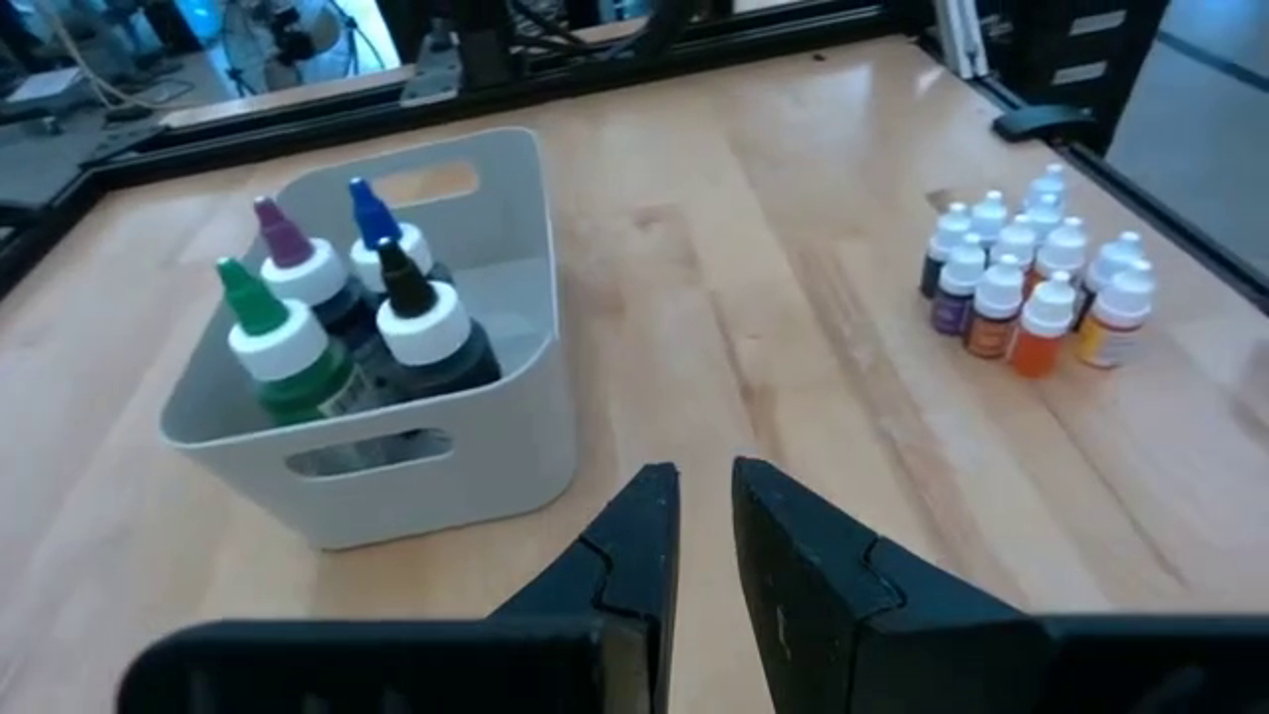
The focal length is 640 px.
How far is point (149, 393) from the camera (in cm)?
35.4
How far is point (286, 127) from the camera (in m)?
0.565
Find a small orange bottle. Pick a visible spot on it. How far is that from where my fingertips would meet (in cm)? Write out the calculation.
Where the fingertips would meet: pixel (699, 476), depth ≈ 11.0 cm
Small orange bottle: pixel (1051, 304), depth ≈ 25.2 cm
Forward = object depth − fingertip depth = 25.2 − 11.0 = 14.2 cm
Right of the fingertips ≈ 15.3 cm
Down from the fingertips ≈ -4.2 cm
Total distance = √(forward² + right² + down²) = √(14.2² + 15.3² + (-4.2)²) = 21.3 cm
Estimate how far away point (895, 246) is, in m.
0.349
